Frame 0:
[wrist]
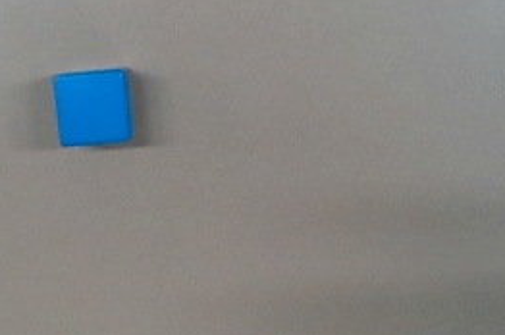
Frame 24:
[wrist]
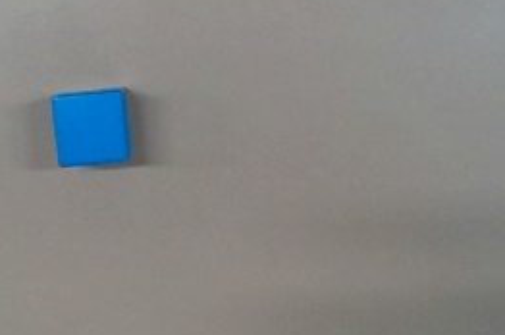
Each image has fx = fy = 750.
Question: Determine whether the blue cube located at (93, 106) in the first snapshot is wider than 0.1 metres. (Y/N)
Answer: N.

